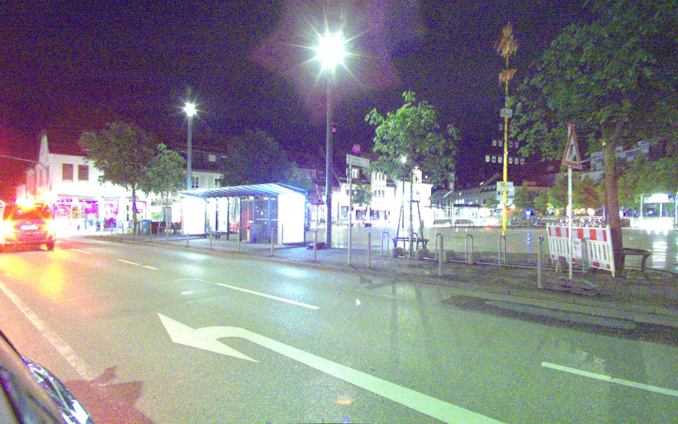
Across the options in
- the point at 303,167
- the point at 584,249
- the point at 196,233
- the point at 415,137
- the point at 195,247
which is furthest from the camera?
the point at 303,167

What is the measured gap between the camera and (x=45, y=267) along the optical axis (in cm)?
1005

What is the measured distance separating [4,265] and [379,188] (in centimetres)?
5076

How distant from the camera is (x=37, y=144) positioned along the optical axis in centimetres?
3745

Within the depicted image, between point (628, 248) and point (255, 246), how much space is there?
1304cm

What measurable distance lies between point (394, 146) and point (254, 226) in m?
8.13

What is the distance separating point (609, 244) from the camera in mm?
7668

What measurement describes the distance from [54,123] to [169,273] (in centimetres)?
3612

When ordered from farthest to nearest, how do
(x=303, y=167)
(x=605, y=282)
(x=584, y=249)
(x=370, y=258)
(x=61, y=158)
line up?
(x=303, y=167) → (x=61, y=158) → (x=370, y=258) → (x=584, y=249) → (x=605, y=282)

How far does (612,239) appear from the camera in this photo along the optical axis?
7.58 m

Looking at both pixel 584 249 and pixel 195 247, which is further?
pixel 195 247

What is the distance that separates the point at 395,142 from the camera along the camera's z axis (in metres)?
12.3

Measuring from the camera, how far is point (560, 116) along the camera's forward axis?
8.54 m

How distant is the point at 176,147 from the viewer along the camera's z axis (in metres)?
39.5

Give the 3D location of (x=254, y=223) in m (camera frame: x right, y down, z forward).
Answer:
(-4.00, 0.63, 17.76)

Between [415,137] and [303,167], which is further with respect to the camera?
[303,167]

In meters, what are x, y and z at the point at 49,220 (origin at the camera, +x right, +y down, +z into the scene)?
(-11.61, 0.37, 14.38)

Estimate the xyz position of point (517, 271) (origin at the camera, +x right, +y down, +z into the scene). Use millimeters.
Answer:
(4352, 1393, 8336)

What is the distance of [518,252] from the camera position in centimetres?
1243

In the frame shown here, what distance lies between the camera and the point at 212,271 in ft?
30.0

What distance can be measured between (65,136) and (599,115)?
41435mm

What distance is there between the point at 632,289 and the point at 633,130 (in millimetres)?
4426

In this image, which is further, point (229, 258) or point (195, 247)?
point (195, 247)
